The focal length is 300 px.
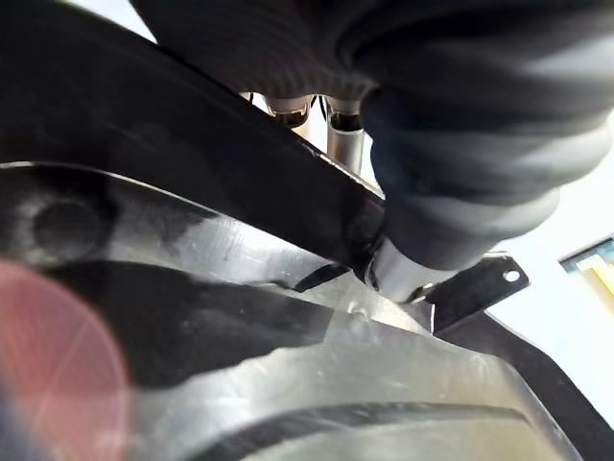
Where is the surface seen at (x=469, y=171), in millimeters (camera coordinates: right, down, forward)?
(31, -15, 61)

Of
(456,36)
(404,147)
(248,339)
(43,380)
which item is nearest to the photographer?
(456,36)

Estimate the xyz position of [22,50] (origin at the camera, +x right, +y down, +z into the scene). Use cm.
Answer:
(-10.6, -7.2, 10.7)

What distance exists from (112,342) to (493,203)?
5.50 inches

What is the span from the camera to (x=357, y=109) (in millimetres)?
127

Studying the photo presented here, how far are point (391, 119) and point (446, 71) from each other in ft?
0.055

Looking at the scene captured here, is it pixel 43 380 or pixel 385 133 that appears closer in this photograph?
pixel 385 133

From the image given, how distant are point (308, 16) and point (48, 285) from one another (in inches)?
5.38

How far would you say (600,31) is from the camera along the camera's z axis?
0.140 ft

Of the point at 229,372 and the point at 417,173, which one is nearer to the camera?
the point at 417,173

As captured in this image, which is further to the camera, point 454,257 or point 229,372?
point 229,372

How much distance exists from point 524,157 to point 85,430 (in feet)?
0.518

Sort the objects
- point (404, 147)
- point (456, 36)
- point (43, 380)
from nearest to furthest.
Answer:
1. point (456, 36)
2. point (404, 147)
3. point (43, 380)

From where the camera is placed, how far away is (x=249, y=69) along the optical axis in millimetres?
91

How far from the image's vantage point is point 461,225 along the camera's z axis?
7.4 cm

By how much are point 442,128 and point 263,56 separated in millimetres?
53

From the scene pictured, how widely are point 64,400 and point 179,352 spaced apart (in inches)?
1.61

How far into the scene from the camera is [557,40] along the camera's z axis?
0.043 metres

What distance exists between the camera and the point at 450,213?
7.2 centimetres

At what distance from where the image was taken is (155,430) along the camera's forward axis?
0.391 ft

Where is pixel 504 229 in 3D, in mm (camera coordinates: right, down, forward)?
(45, -4, 72)

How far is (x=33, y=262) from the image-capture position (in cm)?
12.3

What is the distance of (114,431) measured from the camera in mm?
113
